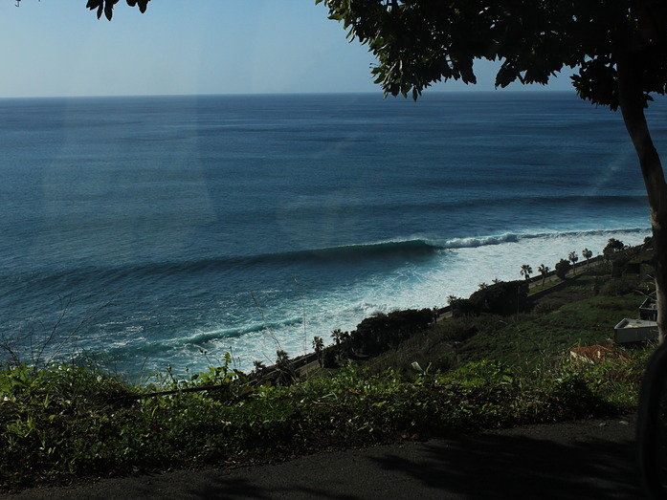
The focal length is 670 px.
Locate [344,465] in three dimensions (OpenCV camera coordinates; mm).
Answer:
(60, 1233, 3813)

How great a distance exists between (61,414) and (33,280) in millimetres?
27964

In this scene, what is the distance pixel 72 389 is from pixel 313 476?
6.17 feet

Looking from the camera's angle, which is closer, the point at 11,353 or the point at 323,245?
the point at 11,353

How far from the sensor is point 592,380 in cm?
530

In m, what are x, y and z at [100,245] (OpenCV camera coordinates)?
(-12.75, -0.26, 36.42)

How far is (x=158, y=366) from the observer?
58.3 ft

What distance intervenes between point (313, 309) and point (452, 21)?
2044 cm

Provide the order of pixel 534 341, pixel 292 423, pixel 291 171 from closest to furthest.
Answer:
pixel 292 423 → pixel 534 341 → pixel 291 171

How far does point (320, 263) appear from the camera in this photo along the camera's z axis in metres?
34.0

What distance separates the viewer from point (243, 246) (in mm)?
36188

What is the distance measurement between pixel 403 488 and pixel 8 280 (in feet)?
98.0

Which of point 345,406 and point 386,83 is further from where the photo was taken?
point 386,83

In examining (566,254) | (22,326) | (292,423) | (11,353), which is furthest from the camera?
(566,254)

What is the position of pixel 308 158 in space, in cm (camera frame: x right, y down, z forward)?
(-269, -993, 7192)

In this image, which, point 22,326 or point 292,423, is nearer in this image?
point 292,423

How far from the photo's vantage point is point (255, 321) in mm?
23717

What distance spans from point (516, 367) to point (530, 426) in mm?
1366

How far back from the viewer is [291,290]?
28848 mm

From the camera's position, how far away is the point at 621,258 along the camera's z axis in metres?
21.2

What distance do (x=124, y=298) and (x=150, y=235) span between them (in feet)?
37.2

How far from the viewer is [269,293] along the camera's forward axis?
28.3 metres

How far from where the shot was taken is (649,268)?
737 inches
